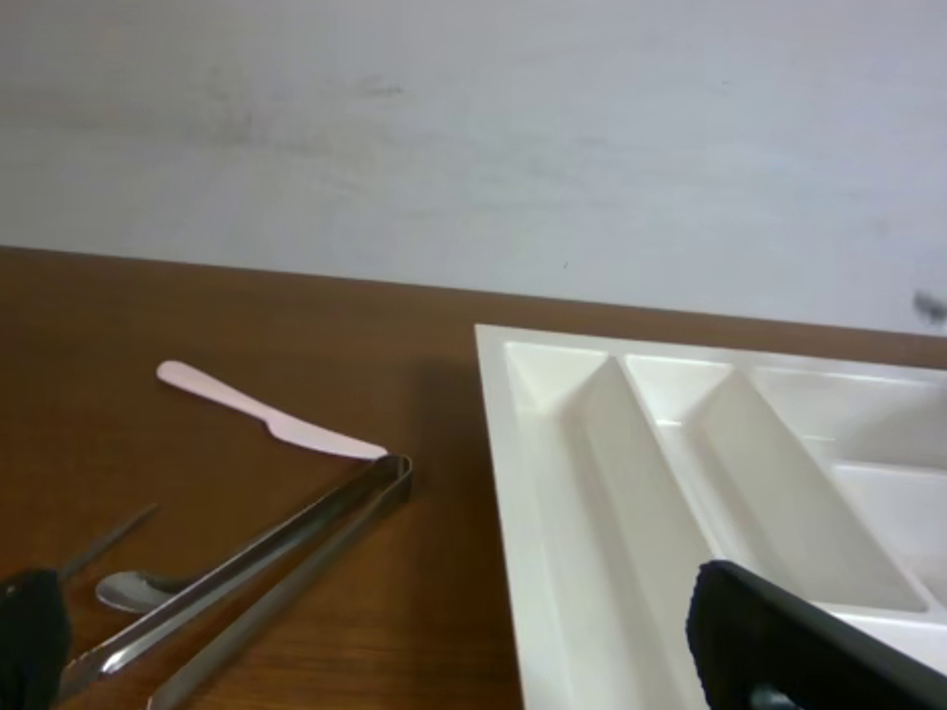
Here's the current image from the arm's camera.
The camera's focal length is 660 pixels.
Input: What's the planar correction from the current tool axis to the metal utensil handle at (222, 650)?
Output: left by 0.066 metres and down by 0.151 metres
Input: Along the direction of approach, how far does the metal utensil handle at (222, 650) lie ahead of the tips?
Output: 0.120 metres
